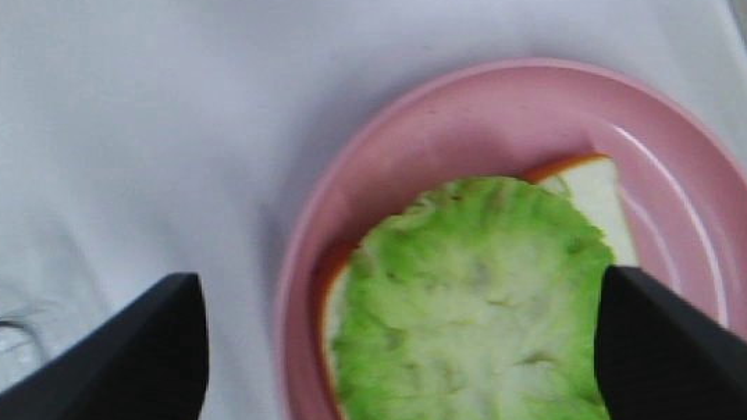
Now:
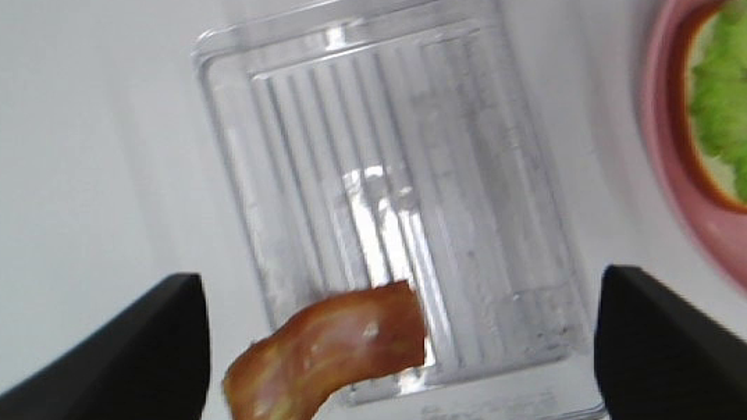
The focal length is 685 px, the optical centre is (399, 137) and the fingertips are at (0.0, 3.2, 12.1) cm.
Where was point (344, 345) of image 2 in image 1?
out of view
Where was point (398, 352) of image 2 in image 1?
out of view
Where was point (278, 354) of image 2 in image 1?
out of view
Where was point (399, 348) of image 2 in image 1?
out of view
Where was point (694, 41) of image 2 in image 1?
[328, 303]
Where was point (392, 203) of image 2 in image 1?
out of view
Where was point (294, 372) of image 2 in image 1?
out of view
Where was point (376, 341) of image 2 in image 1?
out of view
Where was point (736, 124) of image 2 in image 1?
[393, 400]
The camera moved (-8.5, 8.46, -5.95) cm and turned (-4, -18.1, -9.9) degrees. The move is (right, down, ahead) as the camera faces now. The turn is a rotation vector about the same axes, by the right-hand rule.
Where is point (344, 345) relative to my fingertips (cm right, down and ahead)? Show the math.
In image 1: out of view, so can't triangulate
Depth ≈ 33.0 cm
Right of the camera = (x - centre x) · depth / focal length = (344 - 399) · 33.0 / 685 = -2.6 cm
Down from the camera = (y - centre y) · depth / focal length = (345 - 137) · 33.0 / 685 = 10.0 cm
Offset = (right, down, depth) - fingertips = (-2.6, 10.0, 33.0) - (0.0, 3.2, 12.1) = (-2.6, 6.8, 20.9) cm
Would the fingertips close on that exact spot? no
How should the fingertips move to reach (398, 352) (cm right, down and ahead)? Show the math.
In image 1: out of view, so can't triangulate
Depth ≈ 33.0 cm
Right of the camera = (x - centre x) · depth / focal length = (398 - 399) · 33.0 / 685 = 0.0 cm
Down from the camera = (y - centre y) · depth / focal length = (352 - 137) · 33.0 / 685 = 10.4 cm
Offset = (right, down, depth) - fingertips = (0.0, 10.4, 33.0) - (0.0, 3.2, 12.1) = (0.0, 7.2, 20.9) cm
Would the fingertips close on that exact spot? no
